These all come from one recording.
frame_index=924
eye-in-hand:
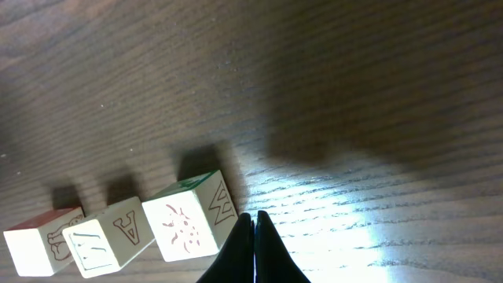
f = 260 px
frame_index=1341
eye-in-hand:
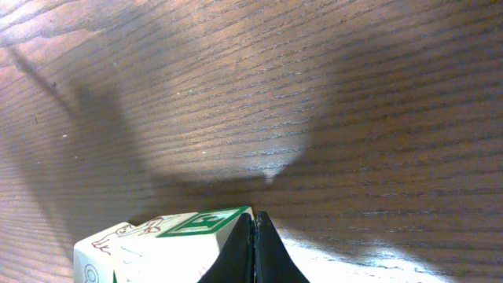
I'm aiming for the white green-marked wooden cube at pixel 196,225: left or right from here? left
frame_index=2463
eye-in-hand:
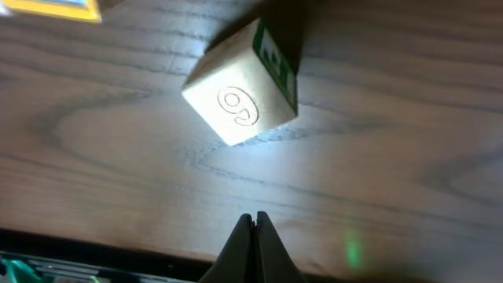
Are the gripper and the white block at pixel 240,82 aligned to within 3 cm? no
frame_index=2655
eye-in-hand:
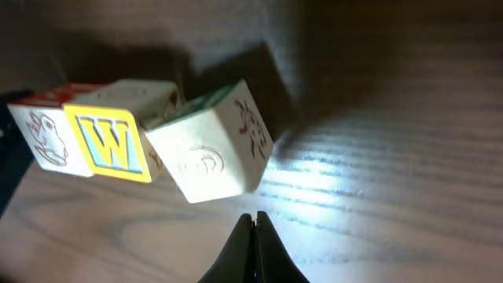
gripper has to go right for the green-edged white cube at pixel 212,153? no
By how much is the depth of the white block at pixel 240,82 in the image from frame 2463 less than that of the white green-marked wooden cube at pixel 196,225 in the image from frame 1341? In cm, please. 2.2 cm
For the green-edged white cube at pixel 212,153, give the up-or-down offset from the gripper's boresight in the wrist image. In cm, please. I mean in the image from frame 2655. up by 3.4 cm
